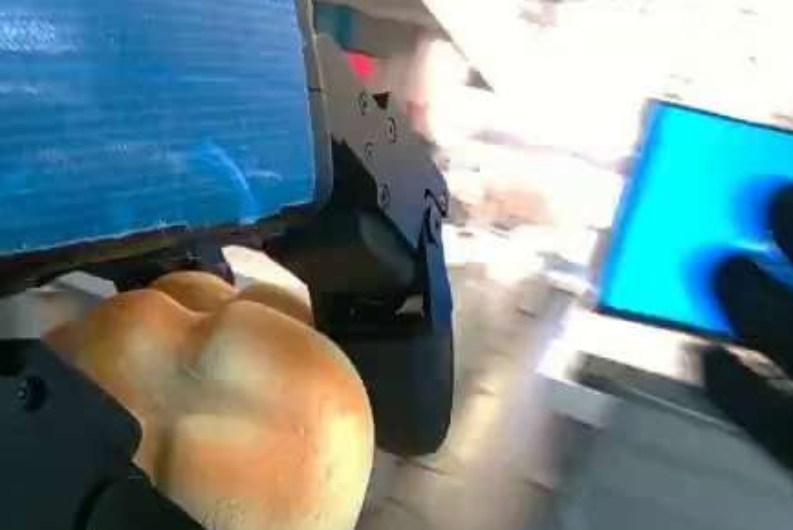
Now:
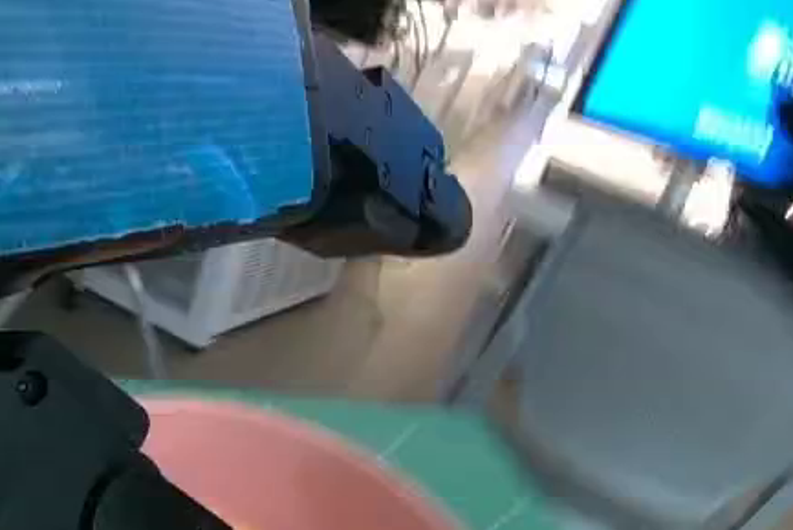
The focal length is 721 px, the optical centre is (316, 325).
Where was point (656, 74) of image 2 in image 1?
[669, 266]
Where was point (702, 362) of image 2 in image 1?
out of view
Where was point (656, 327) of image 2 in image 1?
[720, 512]
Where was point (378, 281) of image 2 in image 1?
[425, 490]
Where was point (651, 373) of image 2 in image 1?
out of view
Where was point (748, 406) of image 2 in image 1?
out of view
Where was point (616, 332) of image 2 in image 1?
[678, 521]
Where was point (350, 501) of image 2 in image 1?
out of view
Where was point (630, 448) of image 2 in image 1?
out of view
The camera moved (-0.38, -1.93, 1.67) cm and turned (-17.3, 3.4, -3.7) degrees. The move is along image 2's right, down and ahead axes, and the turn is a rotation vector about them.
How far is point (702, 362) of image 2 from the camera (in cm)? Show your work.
In image 1: out of view, so can't triangulate
Depth ≈ 100.8 cm
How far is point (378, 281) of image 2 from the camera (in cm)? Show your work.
In image 1: (425, 490)
Lens distortion: small
Corrected for the turn = (425, 490) rotated by (17.3, -3.4, 3.7) degrees = (376, 274)
Disparity in y = 274 − 281 = -7 px, too small to triangulate
Depth ≈ 211.7 cm
